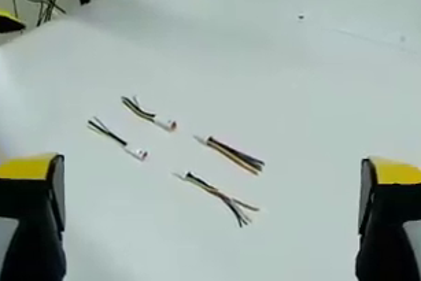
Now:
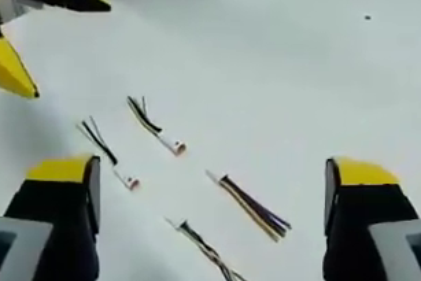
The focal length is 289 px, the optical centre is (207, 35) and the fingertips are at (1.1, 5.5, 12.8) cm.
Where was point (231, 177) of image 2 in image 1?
[214, 138]
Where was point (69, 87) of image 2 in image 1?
[69, 95]
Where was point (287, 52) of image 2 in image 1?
[240, 51]
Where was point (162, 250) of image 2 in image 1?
[175, 194]
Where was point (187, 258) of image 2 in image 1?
[195, 197]
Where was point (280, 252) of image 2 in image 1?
[261, 181]
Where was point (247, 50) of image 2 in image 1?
[208, 52]
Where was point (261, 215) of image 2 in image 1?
[242, 159]
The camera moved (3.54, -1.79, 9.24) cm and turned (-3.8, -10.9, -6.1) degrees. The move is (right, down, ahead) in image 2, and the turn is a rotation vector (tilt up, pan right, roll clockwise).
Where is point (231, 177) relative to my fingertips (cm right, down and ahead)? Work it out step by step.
Same point in image 1: (214, 138)
Lens distortion: too large to triangulate
Depth: about 21.2 cm
Right of the camera: about 2.0 cm
Down from the camera: about 11.5 cm
Offset = (right, down, depth) - fingertips = (2.0, 11.5, 21.2) - (1.1, 5.5, 12.8) = (0.9, 6.0, 8.4) cm
Between the fingers? no
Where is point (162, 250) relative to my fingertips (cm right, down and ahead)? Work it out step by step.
Same point in image 1: (175, 194)
Lens distortion: too large to triangulate
Depth: about 16.0 cm
Right of the camera: about -3.1 cm
Down from the camera: about 15.1 cm
Offset = (right, down, depth) - fingertips = (-3.1, 15.1, 16.0) - (1.1, 5.5, 12.8) = (-4.2, 9.6, 3.2) cm
Between the fingers? no
